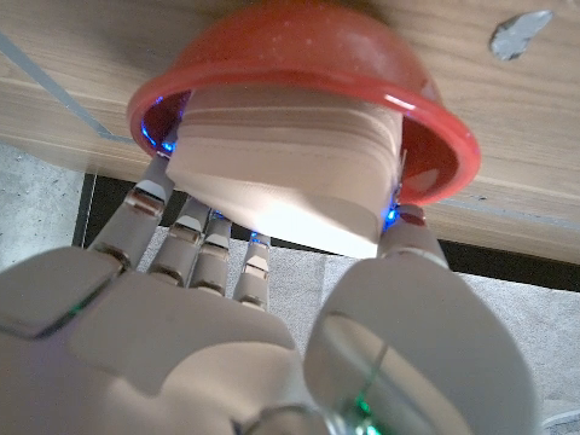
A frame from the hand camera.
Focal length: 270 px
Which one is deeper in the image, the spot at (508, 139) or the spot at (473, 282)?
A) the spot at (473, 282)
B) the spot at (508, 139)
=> A
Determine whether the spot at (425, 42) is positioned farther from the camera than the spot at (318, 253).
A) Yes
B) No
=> B
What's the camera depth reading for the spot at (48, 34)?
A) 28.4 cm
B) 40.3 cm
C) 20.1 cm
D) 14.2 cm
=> D
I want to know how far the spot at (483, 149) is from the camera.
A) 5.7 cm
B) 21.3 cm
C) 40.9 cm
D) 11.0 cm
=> B
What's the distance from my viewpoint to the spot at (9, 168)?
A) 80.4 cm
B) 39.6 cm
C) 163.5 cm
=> B
